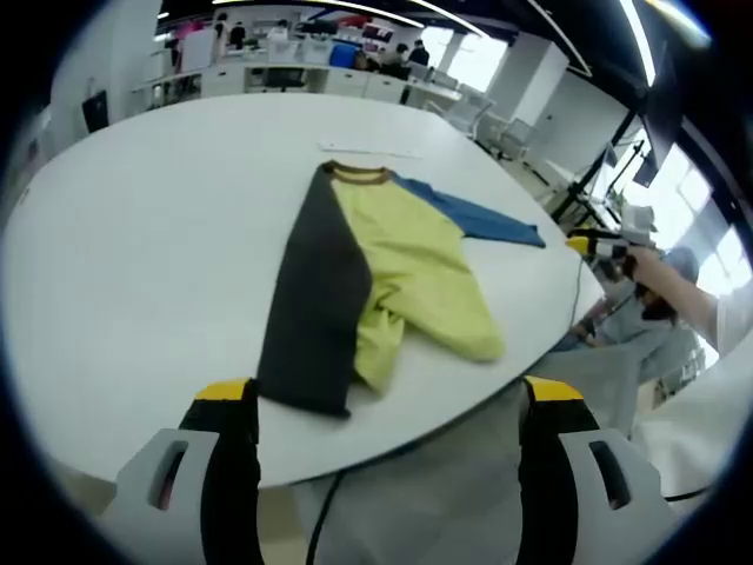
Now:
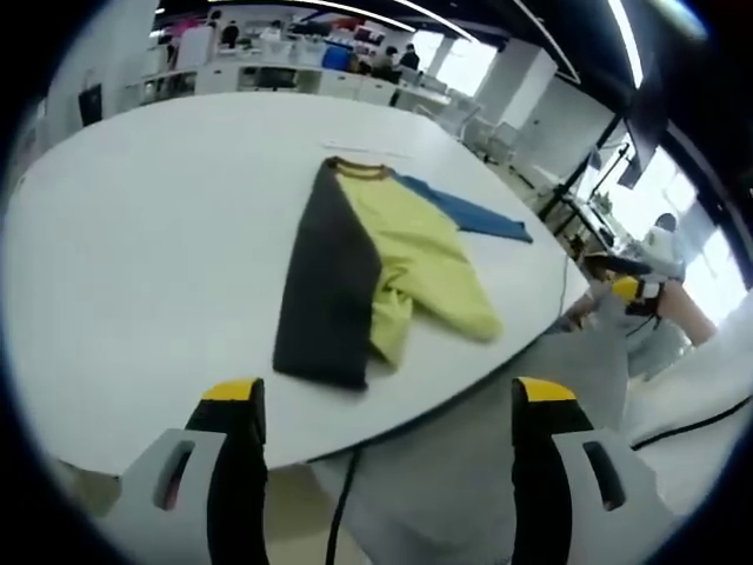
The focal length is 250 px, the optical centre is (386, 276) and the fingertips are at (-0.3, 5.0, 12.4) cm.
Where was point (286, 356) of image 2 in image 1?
[268, 380]
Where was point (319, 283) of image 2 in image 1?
[305, 303]
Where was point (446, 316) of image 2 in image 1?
[442, 337]
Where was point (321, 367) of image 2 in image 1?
[302, 394]
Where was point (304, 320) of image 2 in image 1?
[287, 343]
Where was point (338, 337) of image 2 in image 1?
[320, 363]
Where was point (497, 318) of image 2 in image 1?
[499, 337]
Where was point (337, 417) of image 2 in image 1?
[317, 443]
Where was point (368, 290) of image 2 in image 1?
[355, 311]
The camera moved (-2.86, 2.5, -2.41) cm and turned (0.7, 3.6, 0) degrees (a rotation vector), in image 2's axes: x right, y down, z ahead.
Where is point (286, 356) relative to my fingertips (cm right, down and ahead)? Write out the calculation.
In image 1: (268, 380)
Lens distortion: too large to triangulate
Depth by eye ≈ 21.9 cm
Right of the camera ≈ -9.7 cm
Down from the camera ≈ 7.8 cm
From the fingertips = (right, down, depth) − fingertips = (-9.7, 7.8, 21.9) − (-0.3, 5.0, 12.4) = (-9.4, 2.8, 9.5) cm
Would closing now pinch that exact spot? no
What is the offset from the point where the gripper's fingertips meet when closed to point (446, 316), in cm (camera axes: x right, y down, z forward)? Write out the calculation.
In image 1: (442, 337)
Lens distortion: too large to triangulate
Depth by eye ≈ 31.3 cm
Right of the camera ≈ 7.7 cm
Down from the camera ≈ 5.2 cm
From the fingertips = (right, down, depth) − fingertips = (7.7, 5.2, 31.3) − (-0.3, 5.0, 12.4) = (8.0, 0.2, 18.9) cm
Would closing now pinch that exact spot? no
